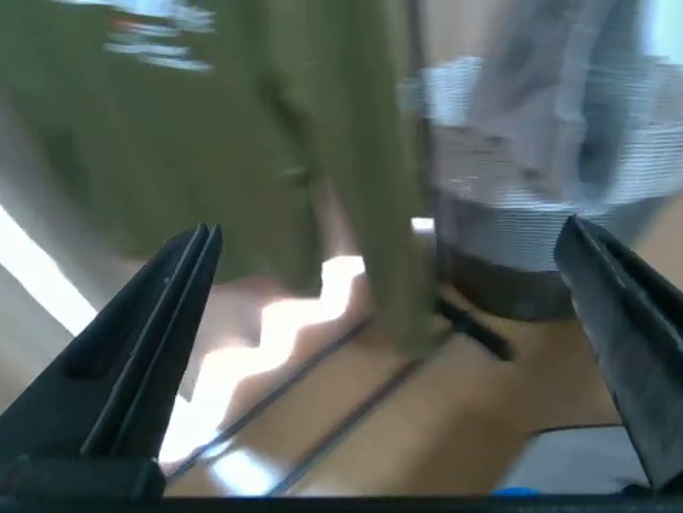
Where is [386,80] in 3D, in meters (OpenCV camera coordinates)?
(0.037, -0.143, 0.379)

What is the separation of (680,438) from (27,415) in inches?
5.49

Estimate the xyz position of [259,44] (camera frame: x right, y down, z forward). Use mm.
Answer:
(-66, -171, 378)

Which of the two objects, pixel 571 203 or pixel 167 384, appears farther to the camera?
pixel 571 203

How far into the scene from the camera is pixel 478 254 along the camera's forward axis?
0.89 meters

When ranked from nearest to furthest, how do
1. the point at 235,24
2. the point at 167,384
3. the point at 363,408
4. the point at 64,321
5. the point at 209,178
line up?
the point at 167,384 → the point at 235,24 → the point at 209,178 → the point at 64,321 → the point at 363,408

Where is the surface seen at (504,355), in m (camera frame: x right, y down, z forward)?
(0.335, 0.203, 0.951)

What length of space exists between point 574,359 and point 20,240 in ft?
3.15

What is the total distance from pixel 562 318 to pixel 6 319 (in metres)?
0.98

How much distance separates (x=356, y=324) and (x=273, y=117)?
2.271ft

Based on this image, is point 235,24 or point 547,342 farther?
point 547,342

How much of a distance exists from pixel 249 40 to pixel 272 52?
0.04 metres

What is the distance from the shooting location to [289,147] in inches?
17.77

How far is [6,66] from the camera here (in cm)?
48.2

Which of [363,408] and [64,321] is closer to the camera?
[64,321]

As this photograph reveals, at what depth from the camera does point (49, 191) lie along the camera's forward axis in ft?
2.00

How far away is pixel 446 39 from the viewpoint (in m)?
0.95

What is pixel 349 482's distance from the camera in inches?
32.86

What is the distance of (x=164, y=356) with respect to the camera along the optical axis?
0.12 metres

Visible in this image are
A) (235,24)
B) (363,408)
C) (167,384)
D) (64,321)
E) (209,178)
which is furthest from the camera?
(363,408)

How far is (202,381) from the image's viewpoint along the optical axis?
1005 millimetres

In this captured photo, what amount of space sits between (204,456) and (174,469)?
0.06 m

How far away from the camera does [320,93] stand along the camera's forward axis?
0.38 metres
